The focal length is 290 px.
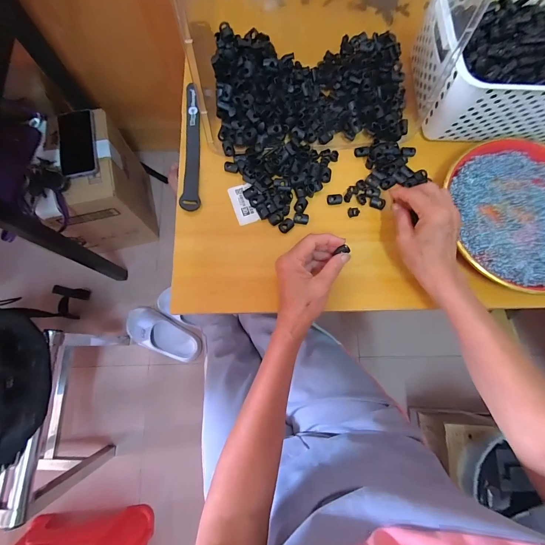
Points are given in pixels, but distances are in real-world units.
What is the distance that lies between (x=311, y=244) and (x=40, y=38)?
0.71 m

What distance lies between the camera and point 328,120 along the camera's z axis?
0.43m

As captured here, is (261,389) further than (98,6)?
No

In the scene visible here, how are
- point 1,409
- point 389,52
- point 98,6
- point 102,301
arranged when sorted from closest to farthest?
1. point 389,52
2. point 1,409
3. point 98,6
4. point 102,301

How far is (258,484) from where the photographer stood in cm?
29.3

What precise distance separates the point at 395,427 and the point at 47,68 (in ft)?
3.07

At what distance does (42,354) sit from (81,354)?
0.932ft

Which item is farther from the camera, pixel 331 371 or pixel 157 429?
pixel 157 429

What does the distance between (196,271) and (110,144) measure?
0.51 m

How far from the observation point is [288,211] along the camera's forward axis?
15.94 inches

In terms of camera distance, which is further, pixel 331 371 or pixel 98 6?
pixel 98 6

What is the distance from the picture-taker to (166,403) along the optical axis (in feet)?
2.80

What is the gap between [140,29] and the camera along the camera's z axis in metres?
0.77

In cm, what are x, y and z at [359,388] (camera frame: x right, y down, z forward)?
(13.7, 18.3, 46.2)

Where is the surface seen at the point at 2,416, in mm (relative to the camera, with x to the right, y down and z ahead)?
(-453, 241, 492)

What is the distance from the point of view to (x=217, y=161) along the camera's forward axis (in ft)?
1.39

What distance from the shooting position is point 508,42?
38.4 centimetres

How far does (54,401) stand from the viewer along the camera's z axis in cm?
71.2

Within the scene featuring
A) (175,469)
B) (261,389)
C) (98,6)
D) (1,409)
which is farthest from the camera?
(175,469)

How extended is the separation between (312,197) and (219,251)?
0.15 meters

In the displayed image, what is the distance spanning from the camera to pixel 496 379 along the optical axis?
31.4 cm

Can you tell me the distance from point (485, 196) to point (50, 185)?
81.8 cm

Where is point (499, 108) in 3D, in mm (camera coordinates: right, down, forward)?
(284, -206, 367)
